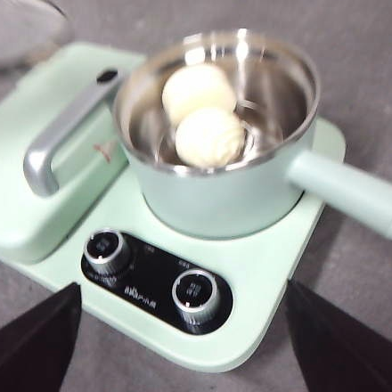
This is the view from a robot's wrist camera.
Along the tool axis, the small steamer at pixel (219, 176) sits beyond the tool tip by 15cm.
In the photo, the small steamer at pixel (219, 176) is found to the right of the gripper.
